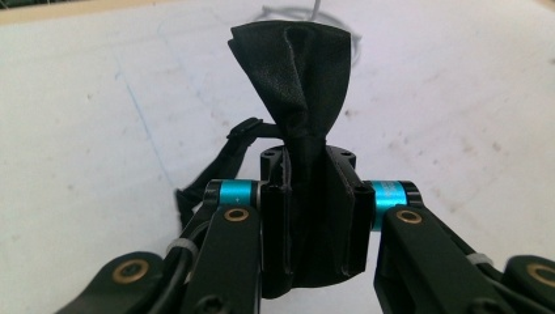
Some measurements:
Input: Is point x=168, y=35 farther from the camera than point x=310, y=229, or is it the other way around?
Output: Point x=168, y=35
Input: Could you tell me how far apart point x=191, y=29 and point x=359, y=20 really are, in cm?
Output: 21.6cm
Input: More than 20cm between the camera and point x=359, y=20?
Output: Yes
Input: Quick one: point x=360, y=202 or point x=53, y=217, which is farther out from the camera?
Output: Point x=53, y=217
